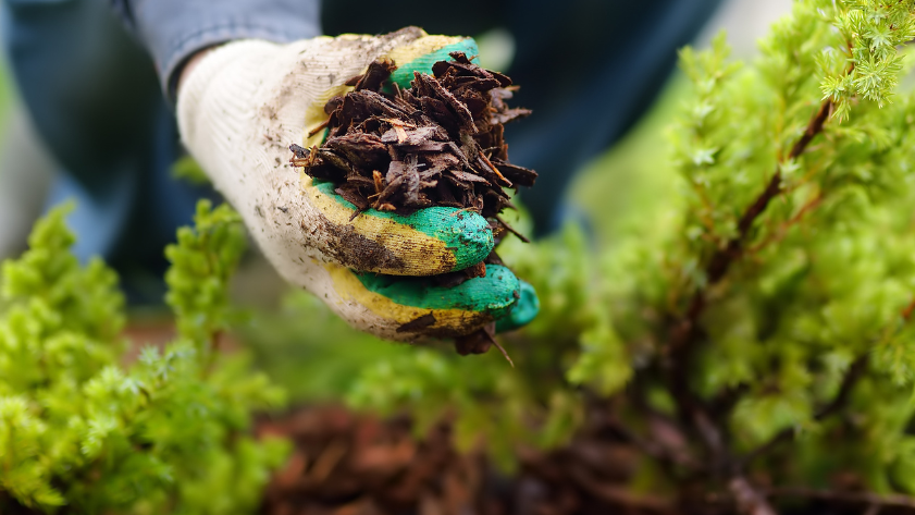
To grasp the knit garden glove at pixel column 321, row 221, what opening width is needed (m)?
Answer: 0.107
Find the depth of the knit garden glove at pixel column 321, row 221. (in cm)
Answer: 31.9
